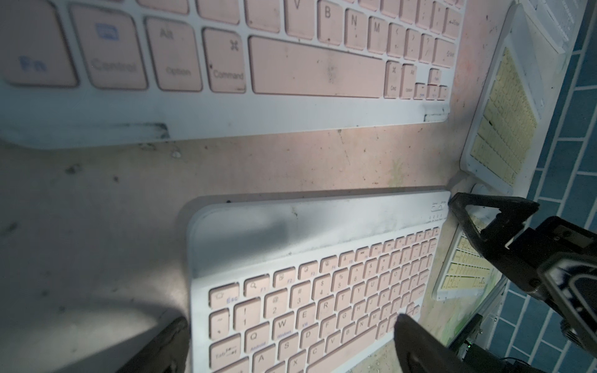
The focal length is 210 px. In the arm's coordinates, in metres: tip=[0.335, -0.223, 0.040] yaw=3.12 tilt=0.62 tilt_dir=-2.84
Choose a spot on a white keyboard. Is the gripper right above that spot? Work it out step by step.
White keyboard: pixel (125, 71)
Spot straight below the gripper: (268, 287)
Gap right in the picture ~ -0.045 m
Gap up in the picture ~ 0.092 m
Picture right, in the arm's axes = (cos(yaw), sin(yaw)) = (cos(3.12), sin(3.12)) = (-1.000, 0.022)
Picture up, in the arm's axes = (-sin(yaw), cos(yaw)) = (-0.022, -1.000)
Move = gap right * picture right + gap up * picture up = -0.045 * (-1.000, 0.022) + 0.092 * (-0.022, -1.000) = (0.043, -0.093) m
New position = tip + move = (0.335, -0.223) + (0.043, -0.093) = (0.378, -0.316) m
Length of the move = sqrt(0.043**2 + (-0.093)**2) = 0.102 m
Lined up (within 0.02 m)? 0.102 >= 0.02, so no
